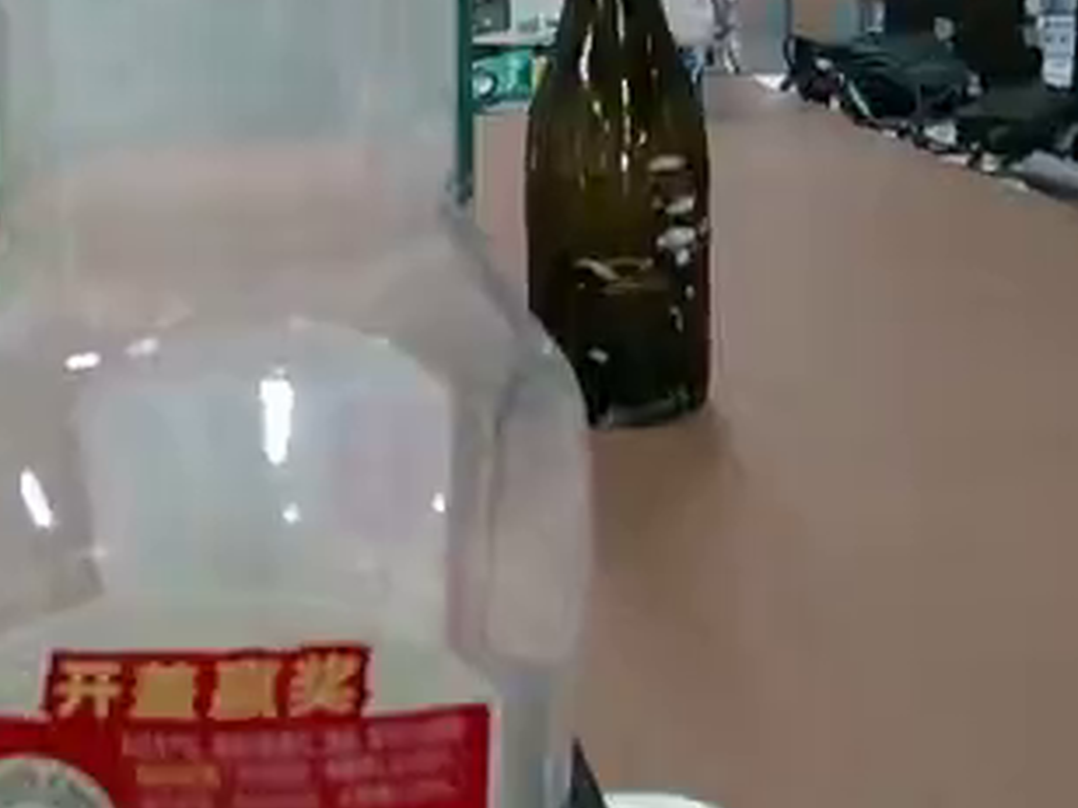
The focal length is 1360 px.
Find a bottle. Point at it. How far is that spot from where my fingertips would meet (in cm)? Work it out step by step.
Where the fingertips would meet: at (290, 708), depth ~ 15.6 cm
Bottle: at (621, 141), depth ~ 60.8 cm
Ahead = object depth - fingertip depth = 60.8 - 15.6 = 45.2 cm
Right of the fingertips ~ 12.3 cm
Down from the fingertips ~ -9.6 cm
Straight-line distance = sqrt(ahead**2 + right**2 + down**2) = sqrt(45.2**2 + 12.3**2 + (-9.6)**2) = 47.8 cm
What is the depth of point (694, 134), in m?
0.616
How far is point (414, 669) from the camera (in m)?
0.097
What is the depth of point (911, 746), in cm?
38.5
